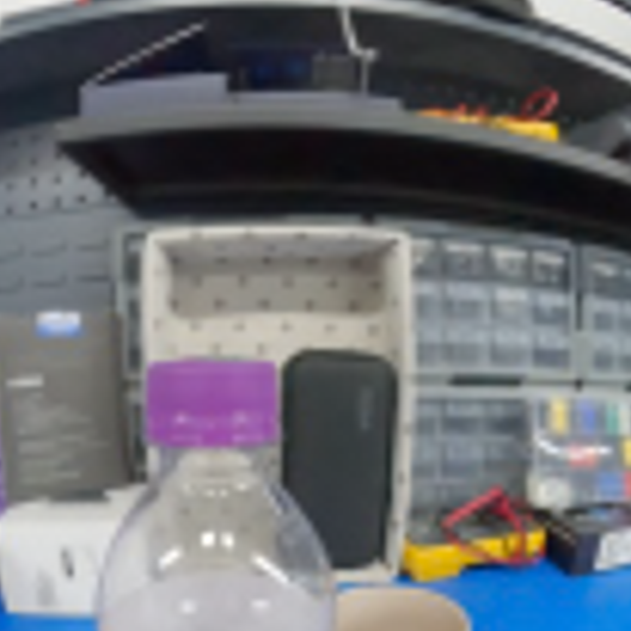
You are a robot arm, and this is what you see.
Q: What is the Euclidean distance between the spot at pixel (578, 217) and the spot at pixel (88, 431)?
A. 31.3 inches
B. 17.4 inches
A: A.
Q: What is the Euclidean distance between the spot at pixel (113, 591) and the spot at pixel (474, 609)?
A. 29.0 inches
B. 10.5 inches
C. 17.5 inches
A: C.
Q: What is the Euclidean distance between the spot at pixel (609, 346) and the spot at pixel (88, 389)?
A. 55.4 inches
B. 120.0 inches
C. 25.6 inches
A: C.
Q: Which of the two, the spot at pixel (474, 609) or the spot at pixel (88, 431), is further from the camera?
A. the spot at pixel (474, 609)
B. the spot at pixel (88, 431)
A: B.
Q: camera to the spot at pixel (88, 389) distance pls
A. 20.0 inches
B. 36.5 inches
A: A.
